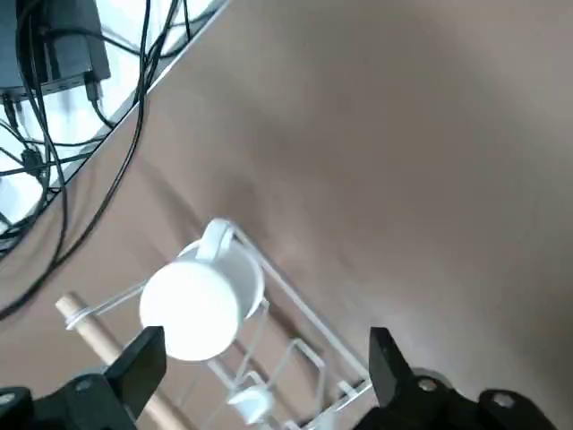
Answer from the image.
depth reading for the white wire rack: 0.400 meters
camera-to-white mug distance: 0.218 meters
